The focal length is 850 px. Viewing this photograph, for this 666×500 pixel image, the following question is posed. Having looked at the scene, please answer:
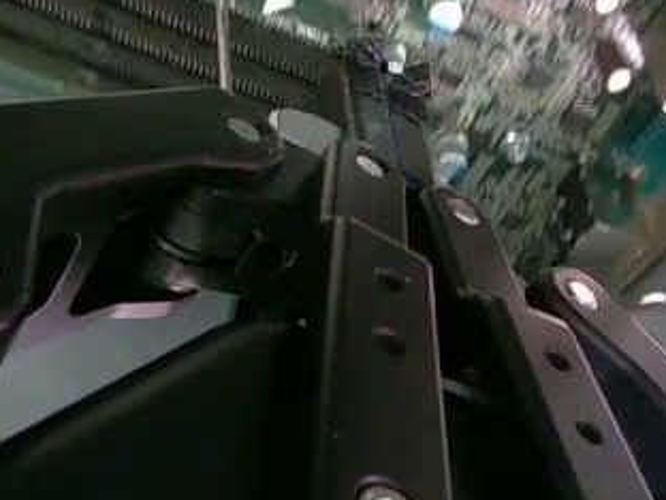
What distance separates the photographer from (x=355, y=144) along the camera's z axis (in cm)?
12.2

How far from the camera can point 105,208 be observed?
94 mm

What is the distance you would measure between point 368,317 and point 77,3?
5.89 inches

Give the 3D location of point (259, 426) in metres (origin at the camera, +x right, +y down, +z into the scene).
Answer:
(-0.007, 0.015, 0.077)

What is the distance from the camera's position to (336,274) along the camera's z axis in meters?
0.089

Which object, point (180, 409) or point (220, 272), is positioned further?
point (220, 272)

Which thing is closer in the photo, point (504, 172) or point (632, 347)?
point (632, 347)

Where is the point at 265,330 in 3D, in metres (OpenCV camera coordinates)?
(-0.007, 0.008, 0.087)

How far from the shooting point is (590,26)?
0.199 m

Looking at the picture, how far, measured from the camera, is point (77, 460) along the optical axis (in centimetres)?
6.5

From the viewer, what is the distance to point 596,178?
0.224 meters

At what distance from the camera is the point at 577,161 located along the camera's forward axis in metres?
0.226

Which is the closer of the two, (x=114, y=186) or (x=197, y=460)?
(x=197, y=460)

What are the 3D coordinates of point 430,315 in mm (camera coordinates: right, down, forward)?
(10, 7, 91)

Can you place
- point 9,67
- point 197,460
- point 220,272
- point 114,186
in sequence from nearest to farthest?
point 197,460 < point 114,186 < point 220,272 < point 9,67

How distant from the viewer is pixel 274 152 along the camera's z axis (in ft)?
0.363

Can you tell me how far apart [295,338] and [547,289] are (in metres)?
0.045

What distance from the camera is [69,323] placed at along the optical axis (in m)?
0.099

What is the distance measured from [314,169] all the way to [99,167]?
38 mm

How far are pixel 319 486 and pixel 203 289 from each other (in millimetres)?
51

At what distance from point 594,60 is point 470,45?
30 mm

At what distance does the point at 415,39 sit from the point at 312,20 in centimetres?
2.5

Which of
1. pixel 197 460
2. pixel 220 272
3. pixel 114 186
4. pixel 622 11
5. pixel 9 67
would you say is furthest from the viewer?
pixel 9 67
